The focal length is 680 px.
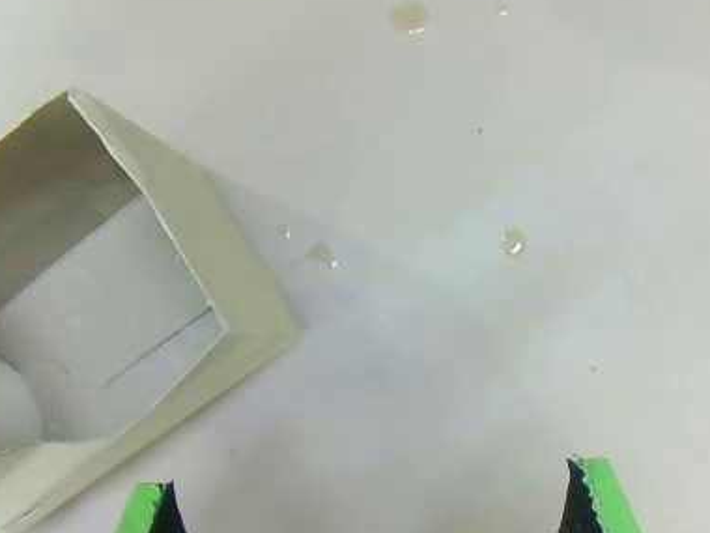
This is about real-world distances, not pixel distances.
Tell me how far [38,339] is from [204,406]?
8.0cm

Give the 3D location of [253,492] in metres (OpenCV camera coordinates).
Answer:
(-0.038, 0.084, 0.241)

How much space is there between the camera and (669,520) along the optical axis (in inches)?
8.49

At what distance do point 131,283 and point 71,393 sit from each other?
0.172ft

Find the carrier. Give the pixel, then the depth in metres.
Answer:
(47, 318), 0.262 metres

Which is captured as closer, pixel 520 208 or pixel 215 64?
pixel 520 208

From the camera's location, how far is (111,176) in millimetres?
235

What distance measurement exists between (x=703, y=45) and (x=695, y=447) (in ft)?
0.51

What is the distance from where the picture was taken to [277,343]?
0.22 m

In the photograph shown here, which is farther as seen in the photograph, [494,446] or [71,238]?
[71,238]

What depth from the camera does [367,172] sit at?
0.25 metres

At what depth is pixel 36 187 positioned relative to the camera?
0.21 meters

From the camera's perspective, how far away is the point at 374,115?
25.1cm

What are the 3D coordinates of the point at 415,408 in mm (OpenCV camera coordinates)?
(22, 50, 236)

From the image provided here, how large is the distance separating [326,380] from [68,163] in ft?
0.39

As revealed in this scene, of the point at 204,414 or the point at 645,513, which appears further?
the point at 204,414

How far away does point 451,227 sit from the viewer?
24.1 cm

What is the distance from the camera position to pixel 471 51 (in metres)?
0.25
